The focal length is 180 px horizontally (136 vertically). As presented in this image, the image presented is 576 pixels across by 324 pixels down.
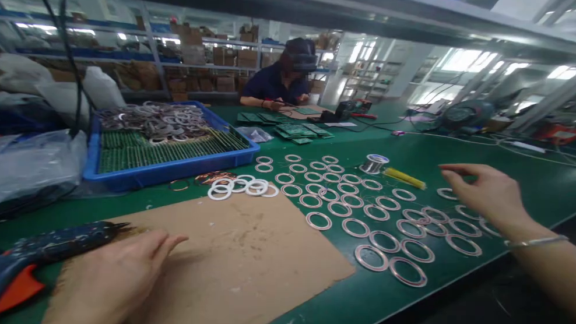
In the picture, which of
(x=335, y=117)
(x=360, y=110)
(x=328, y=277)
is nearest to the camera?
(x=328, y=277)

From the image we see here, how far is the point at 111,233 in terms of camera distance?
24.5 centimetres

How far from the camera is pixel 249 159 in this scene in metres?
0.517

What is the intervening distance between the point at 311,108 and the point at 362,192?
3.063 feet

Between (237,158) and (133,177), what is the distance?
240 millimetres

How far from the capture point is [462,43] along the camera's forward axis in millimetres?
721

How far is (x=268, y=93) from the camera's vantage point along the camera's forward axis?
121.2cm

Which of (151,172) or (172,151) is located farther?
(172,151)

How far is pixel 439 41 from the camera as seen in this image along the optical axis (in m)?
0.713

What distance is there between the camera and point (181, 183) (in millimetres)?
404

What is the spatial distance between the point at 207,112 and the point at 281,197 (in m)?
0.554

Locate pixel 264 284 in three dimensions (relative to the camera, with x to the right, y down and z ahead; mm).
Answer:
(-32, 225, 237)

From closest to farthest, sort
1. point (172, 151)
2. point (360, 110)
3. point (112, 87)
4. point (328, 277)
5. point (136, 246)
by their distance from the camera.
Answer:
point (136, 246) → point (328, 277) → point (172, 151) → point (112, 87) → point (360, 110)

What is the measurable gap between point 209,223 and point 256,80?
1159 mm

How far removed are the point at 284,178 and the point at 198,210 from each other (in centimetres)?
23.4

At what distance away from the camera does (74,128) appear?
1.751 feet

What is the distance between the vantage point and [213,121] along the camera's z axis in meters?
0.643

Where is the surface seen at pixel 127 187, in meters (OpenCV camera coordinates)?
(-0.350, 0.073, 0.346)

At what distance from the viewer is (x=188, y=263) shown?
0.798 ft

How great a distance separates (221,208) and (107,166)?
0.865 ft

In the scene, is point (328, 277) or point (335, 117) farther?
point (335, 117)

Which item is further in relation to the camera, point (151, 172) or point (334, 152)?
point (334, 152)

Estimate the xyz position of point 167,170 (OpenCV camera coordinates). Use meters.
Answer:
(-0.268, 0.024, 0.368)
